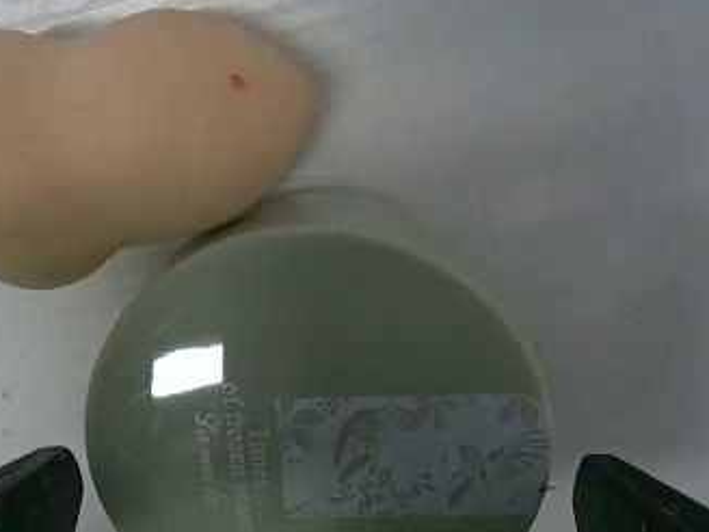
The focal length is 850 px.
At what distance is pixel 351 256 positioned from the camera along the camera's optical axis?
0.405 ft

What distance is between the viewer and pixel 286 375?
0.423ft

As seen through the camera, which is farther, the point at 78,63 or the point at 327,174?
the point at 327,174

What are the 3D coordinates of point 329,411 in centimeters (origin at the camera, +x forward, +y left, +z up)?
(13.0, 0.4, -2.3)

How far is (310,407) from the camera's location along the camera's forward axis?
0.130 meters

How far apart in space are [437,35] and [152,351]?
0.219ft

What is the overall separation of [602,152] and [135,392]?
0.281ft

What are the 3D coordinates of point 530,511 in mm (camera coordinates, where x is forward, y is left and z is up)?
(134, -29, -40)

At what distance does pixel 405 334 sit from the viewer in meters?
0.127

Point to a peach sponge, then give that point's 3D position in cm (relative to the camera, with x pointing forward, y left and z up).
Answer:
(106, 141), at (11.5, 3.3, 1.6)

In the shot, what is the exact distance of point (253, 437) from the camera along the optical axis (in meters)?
0.132

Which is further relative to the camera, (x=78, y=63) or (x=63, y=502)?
(x=63, y=502)

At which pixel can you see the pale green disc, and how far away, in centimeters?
(318, 360), 12.8 centimeters

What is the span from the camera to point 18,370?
0.525 ft

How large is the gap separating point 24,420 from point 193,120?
0.265ft

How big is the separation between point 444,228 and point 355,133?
2.2 cm

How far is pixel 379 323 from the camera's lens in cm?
12.6

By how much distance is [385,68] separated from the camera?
14.1 centimetres
